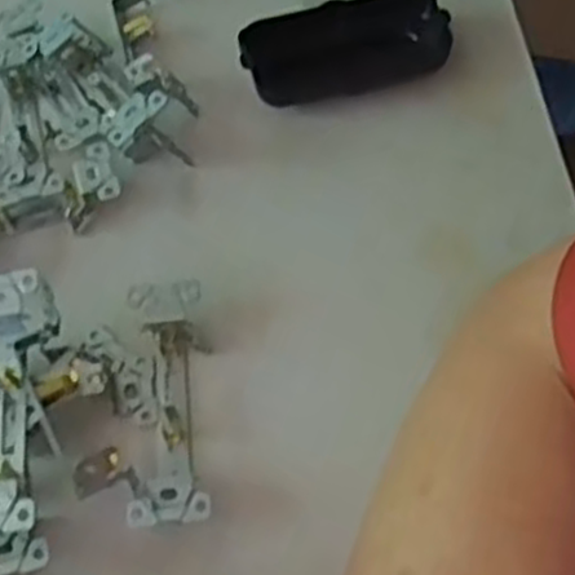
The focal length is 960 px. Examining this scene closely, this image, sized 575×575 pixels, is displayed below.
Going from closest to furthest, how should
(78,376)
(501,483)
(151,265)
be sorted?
(501,483)
(78,376)
(151,265)

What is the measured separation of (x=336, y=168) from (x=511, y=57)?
0.377ft

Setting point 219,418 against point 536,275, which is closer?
point 536,275

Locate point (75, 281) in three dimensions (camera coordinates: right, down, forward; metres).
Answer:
(-0.101, -0.004, 0.466)

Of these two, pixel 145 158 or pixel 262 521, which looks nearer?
pixel 262 521

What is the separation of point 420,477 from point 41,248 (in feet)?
0.74

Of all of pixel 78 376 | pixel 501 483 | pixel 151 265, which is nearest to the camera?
pixel 501 483

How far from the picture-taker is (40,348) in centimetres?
43.2

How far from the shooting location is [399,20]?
1.713 ft

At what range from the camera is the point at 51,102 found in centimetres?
51.8

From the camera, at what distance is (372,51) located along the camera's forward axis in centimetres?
51.7

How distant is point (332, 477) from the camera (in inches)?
16.92

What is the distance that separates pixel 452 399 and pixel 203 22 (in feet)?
0.93

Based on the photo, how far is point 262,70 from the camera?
1.619 ft

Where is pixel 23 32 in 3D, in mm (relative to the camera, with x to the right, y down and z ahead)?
(-143, -137, 512)

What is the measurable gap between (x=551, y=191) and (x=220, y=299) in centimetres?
18.0

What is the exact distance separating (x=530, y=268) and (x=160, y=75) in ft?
0.74

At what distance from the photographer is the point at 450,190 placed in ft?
1.62

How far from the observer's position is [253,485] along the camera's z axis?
0.42 metres

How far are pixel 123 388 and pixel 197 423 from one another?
0.122 feet

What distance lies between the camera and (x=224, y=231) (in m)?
0.48

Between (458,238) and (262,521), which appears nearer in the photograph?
(262,521)

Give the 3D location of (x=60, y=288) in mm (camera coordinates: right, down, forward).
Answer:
(-108, 0, 465)
